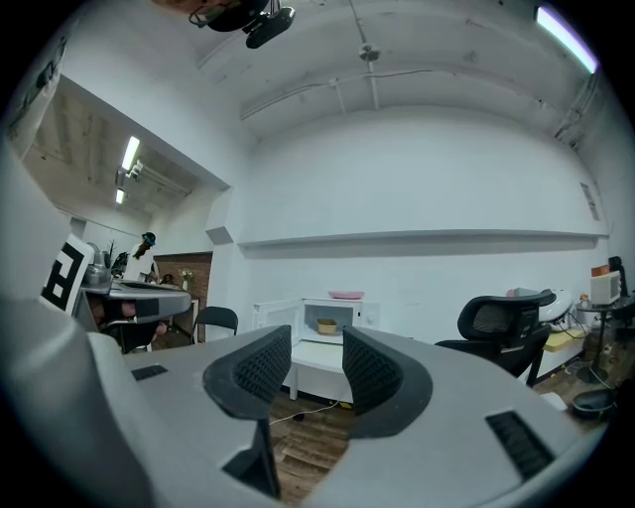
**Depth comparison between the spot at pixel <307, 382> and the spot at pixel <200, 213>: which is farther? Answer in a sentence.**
Looking at the spot at pixel <307, 382> and the spot at pixel <200, 213>, the one further back is the spot at pixel <200, 213>.

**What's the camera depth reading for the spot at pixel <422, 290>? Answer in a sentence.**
From the viewpoint of this photo, the spot at pixel <422, 290> is 0.979 metres away.

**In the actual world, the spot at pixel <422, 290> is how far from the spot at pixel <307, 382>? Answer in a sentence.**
The 3D distance between the spot at pixel <422, 290> and the spot at pixel <307, 382> comes to 1.241 metres.

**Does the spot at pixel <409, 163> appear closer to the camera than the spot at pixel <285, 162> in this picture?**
Yes.

